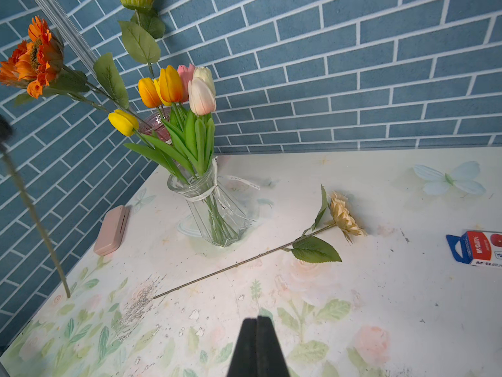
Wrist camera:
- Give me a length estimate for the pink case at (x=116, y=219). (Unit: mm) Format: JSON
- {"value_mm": 153}
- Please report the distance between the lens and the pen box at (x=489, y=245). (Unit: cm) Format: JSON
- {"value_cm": 32.7}
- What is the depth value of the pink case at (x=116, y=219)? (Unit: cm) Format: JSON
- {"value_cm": 68.1}
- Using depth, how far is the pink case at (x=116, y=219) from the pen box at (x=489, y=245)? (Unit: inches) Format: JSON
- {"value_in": 33.8}
